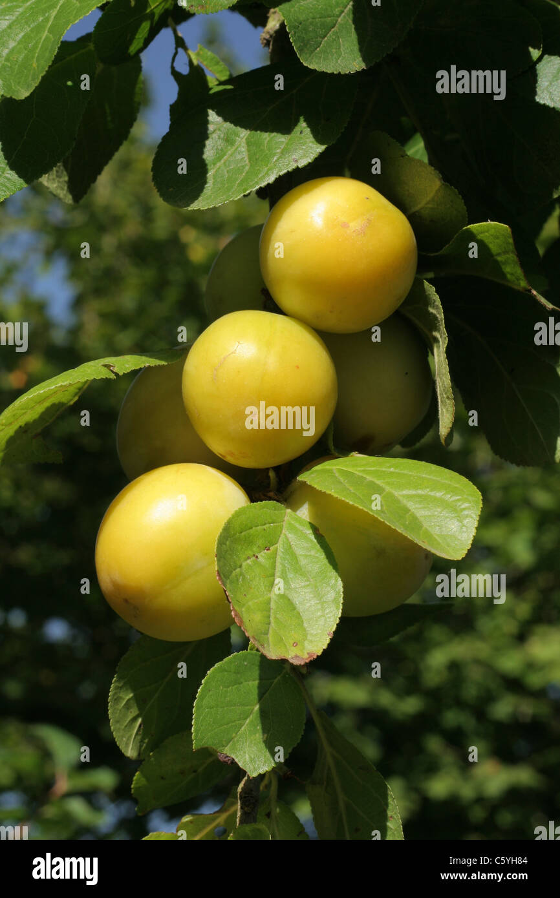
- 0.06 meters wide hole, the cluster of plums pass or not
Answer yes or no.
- no
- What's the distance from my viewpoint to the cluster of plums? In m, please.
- 0.259 meters
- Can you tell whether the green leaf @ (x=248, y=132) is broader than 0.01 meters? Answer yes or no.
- yes
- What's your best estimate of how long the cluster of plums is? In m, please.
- 0.108 meters
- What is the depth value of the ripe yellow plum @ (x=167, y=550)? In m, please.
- 0.255 meters
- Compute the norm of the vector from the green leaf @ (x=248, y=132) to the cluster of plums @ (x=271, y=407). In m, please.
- 0.069 meters
